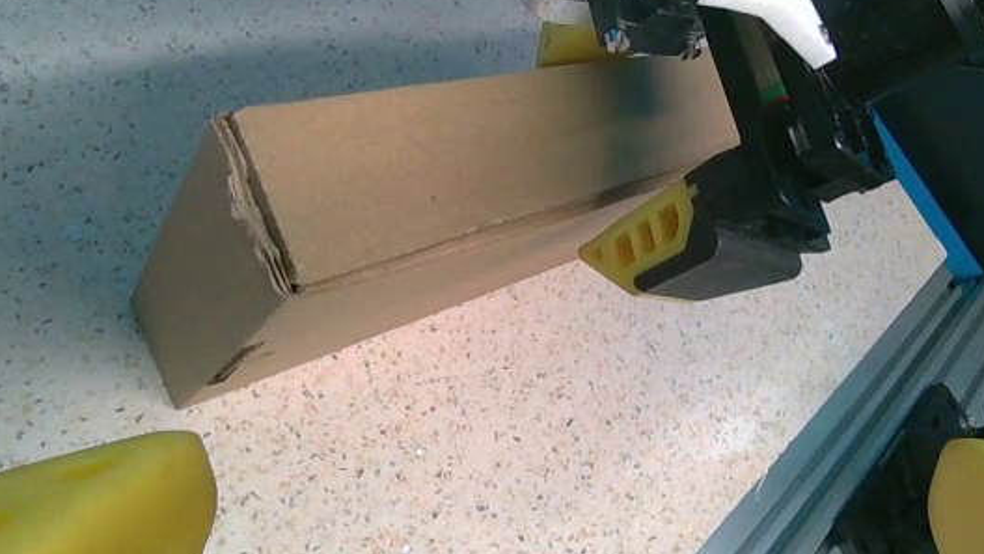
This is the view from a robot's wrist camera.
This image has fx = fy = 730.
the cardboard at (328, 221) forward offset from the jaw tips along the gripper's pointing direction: 10 cm
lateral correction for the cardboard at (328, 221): left
